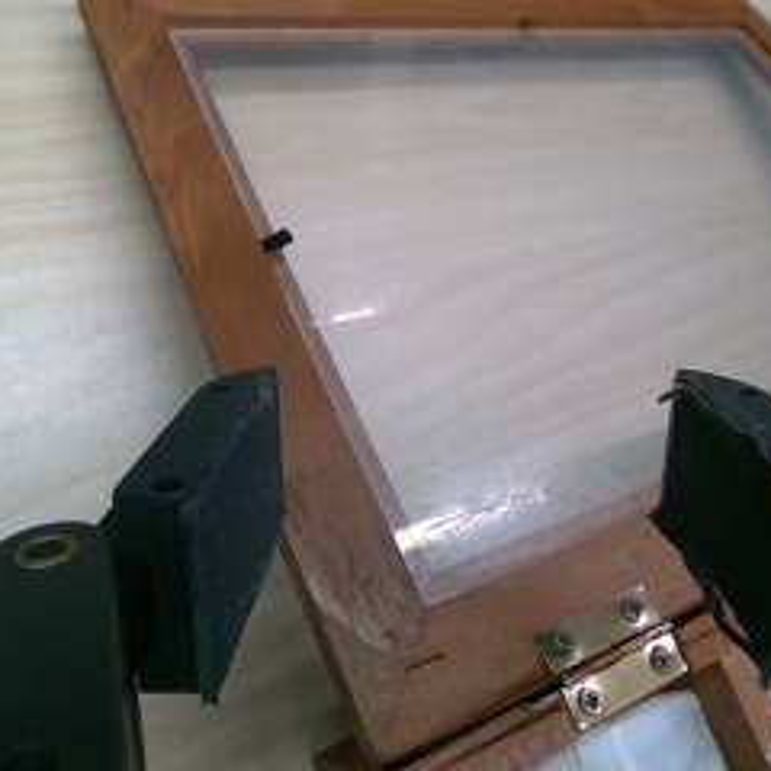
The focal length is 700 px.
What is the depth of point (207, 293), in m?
0.135
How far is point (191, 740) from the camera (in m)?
0.132
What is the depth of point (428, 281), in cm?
19.4
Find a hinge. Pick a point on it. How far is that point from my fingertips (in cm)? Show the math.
Where the fingertips would meet: pixel (477, 431), depth: about 11.4 cm
Hinge: pixel (615, 656), depth: about 11.5 cm
Ahead = object depth - fingertip depth = 11.5 - 11.4 = 0.1 cm
Right of the fingertips: about 2.3 cm
Down from the fingertips: about 3.7 cm
Distance = sqrt(ahead^2 + right^2 + down^2) = sqrt(0.1^2 + 2.3^2 + 3.7^2) = 4.4 cm
